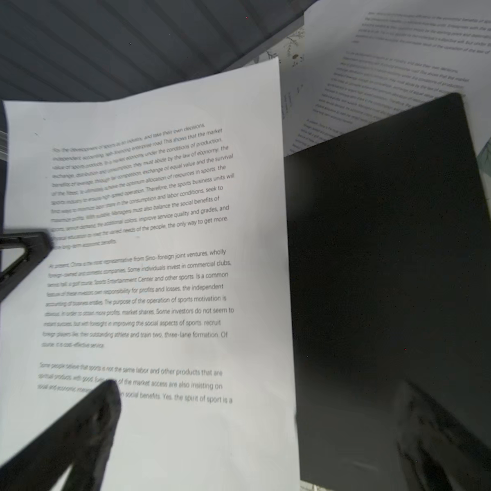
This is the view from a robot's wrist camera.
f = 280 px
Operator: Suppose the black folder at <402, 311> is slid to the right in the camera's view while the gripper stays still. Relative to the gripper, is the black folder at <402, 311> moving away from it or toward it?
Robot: away from it
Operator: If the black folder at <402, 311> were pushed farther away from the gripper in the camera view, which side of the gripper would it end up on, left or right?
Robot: right
